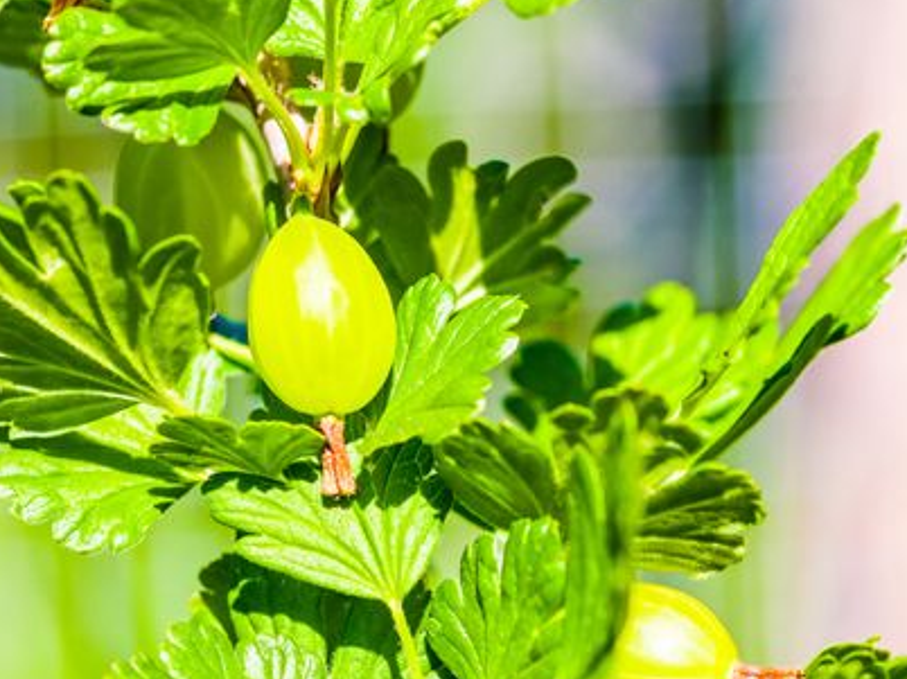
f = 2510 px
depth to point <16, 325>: 0.25 m
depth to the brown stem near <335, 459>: 0.25 m
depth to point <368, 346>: 0.25 m
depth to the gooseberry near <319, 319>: 0.24 m
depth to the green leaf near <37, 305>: 0.25 m
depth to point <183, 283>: 0.25 m
